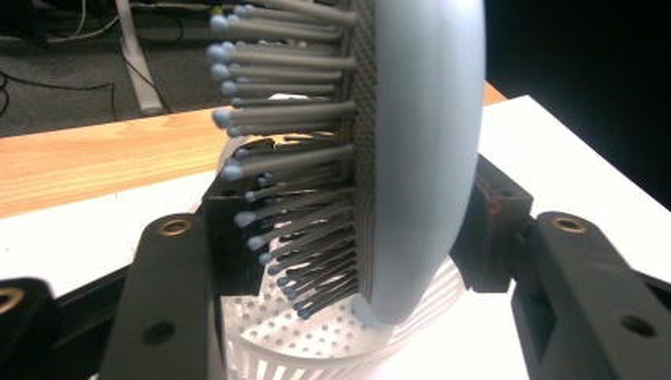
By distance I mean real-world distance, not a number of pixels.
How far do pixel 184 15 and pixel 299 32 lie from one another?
6.471ft

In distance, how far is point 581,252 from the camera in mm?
68

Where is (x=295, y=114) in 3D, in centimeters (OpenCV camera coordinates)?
(-0.9, -1.6, 7.4)

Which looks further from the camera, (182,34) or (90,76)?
(182,34)

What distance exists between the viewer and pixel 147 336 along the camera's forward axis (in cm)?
5.2

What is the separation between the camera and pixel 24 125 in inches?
42.24

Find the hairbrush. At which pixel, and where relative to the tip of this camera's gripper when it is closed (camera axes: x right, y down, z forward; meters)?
[420, 151], offset (0.010, -0.002, -0.047)

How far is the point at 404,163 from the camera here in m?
0.063

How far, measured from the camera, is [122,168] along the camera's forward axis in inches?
11.12

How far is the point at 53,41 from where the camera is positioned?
129.8 cm

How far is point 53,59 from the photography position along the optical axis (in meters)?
1.278

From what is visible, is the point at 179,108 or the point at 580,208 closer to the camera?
the point at 580,208

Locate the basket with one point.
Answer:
[317,349]

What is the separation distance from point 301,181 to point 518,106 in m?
0.477

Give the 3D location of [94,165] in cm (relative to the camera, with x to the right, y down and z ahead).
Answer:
(-19.7, -2.0, 27.8)

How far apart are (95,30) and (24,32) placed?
26.4 centimetres

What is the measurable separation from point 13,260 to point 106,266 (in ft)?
0.162

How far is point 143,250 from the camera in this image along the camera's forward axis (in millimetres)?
70

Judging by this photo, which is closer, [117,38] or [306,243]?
[306,243]
